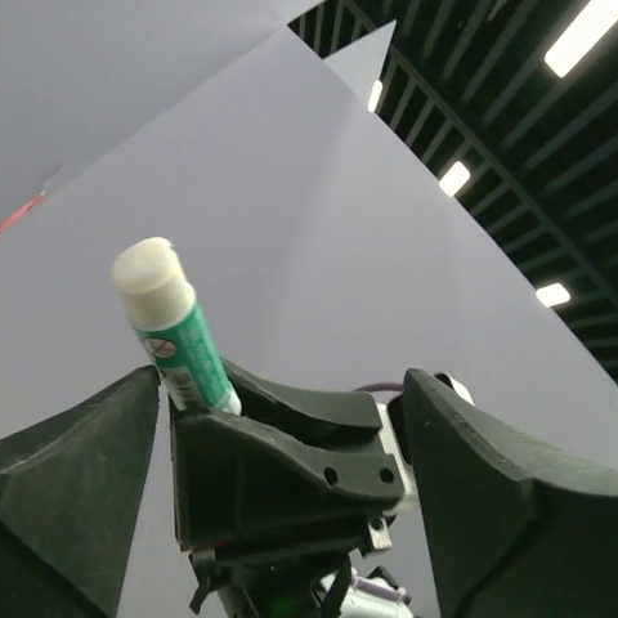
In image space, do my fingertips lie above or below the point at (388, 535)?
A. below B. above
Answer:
B. above
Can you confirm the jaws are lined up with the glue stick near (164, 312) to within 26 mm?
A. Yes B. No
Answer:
B. No
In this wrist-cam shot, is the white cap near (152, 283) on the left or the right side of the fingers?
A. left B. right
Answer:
A. left
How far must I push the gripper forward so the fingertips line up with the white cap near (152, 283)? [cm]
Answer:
0.6 cm
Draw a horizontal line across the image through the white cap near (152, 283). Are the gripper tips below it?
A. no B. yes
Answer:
B. yes
